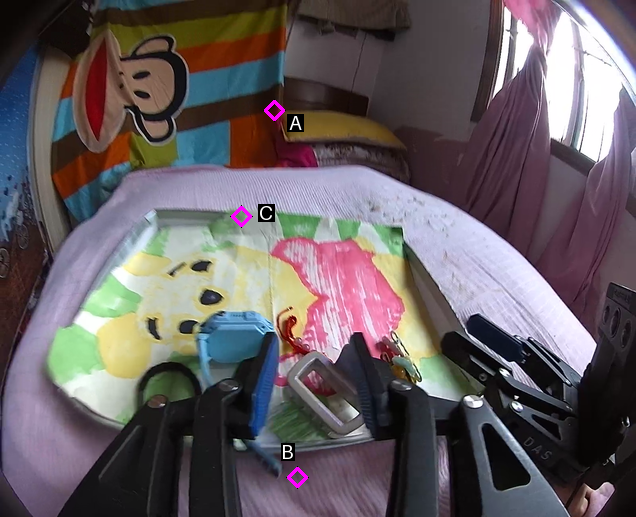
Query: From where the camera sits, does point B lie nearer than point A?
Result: Yes
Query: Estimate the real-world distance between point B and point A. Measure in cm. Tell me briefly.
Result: approx 134.8 centimeters
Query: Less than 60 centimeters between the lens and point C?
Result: Yes
